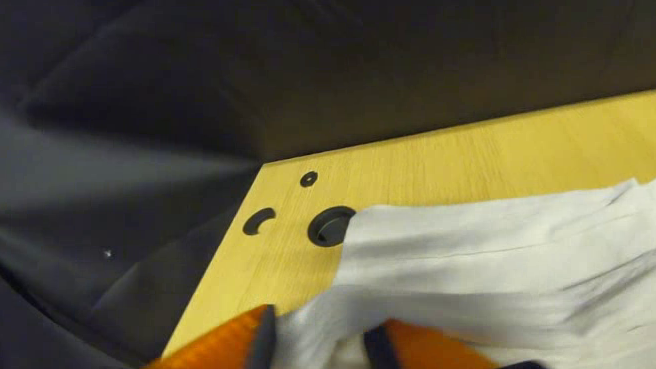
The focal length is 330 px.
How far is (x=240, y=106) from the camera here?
301 mm

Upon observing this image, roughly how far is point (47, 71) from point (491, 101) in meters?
0.484

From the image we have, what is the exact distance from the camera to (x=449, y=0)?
183 mm

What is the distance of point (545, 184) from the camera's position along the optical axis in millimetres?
238

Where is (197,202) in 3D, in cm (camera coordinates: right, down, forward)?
(-19.7, 3.3, 45.5)

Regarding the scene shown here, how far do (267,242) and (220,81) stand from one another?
191 millimetres

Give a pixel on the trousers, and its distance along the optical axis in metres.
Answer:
[555, 268], 0.179 metres

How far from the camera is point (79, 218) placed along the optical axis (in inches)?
15.59

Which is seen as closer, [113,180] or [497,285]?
[497,285]

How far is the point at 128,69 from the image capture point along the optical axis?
24.7 centimetres

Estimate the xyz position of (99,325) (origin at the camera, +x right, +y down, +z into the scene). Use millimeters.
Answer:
(-431, 321, 443)

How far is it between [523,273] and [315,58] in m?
0.249

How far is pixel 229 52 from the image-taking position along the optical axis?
0.778ft

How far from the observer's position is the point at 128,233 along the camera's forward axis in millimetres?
447

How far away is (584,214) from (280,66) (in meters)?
0.291

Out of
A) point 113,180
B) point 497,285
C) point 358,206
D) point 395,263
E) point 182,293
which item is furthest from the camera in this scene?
point 182,293

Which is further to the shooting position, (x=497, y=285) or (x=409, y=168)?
(x=409, y=168)

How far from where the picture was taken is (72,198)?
38.0cm
